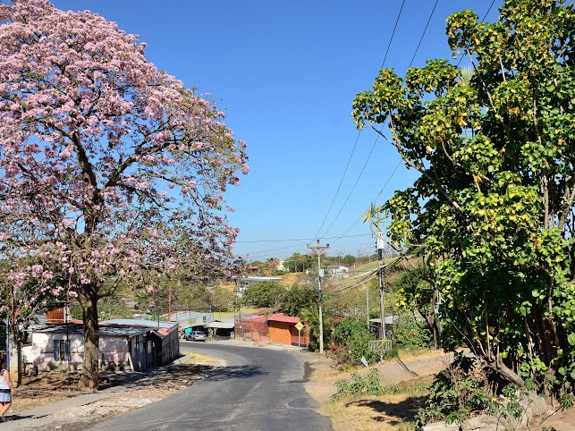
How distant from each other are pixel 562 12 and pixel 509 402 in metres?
6.74

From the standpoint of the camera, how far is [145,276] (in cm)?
2318

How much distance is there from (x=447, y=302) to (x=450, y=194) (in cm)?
202

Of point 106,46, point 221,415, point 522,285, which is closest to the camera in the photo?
point 522,285

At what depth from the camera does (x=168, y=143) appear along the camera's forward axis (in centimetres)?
2441

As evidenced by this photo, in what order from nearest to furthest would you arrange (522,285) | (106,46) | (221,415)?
1. (522,285)
2. (221,415)
3. (106,46)

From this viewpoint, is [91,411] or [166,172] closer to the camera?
[91,411]

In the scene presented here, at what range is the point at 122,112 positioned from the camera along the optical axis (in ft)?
73.6

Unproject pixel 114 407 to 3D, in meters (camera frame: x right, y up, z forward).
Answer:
(-5.39, -5.97, 19.35)

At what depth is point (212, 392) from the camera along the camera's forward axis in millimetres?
24490

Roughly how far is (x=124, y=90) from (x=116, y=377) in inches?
609

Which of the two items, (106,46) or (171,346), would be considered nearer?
(106,46)

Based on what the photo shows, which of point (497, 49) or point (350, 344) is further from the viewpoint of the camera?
point (350, 344)

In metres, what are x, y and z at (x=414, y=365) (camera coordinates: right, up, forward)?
(5.55, -6.54, 26.73)

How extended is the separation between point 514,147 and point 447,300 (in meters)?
2.88

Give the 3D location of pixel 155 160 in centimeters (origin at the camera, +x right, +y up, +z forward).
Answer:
(-511, 213, 2389)

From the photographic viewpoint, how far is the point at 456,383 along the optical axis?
10995 millimetres

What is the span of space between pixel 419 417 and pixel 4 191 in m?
17.1

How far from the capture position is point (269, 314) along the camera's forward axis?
74.9m

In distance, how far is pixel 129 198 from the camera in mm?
24166

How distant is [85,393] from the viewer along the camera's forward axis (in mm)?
23290

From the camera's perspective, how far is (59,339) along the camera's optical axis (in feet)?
119

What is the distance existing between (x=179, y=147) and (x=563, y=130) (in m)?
17.0
